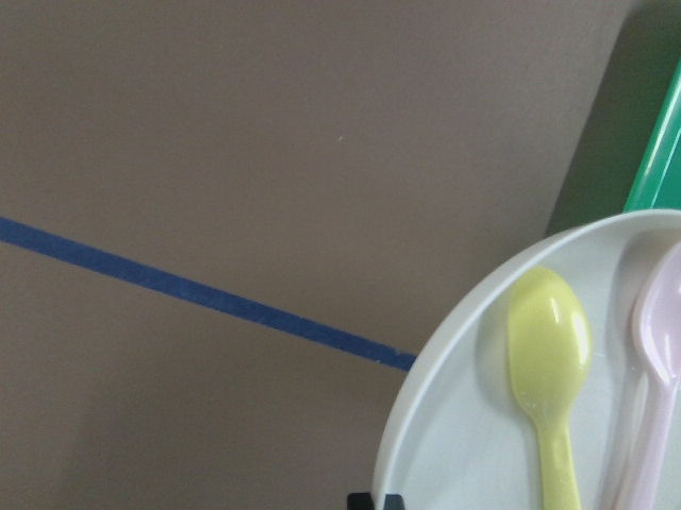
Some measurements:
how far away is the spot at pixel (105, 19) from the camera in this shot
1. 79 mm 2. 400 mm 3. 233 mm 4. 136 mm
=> 3
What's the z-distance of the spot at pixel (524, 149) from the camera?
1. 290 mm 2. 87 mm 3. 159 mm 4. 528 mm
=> 1
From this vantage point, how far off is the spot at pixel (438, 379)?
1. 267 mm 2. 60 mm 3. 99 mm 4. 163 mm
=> 4
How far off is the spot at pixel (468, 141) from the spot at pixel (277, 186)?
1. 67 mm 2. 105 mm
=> 2
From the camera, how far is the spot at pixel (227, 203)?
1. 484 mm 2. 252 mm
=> 2
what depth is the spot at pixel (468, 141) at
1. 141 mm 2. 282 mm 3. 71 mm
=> 2
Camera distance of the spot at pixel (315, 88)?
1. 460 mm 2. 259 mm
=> 2
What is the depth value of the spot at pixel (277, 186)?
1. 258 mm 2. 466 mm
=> 1
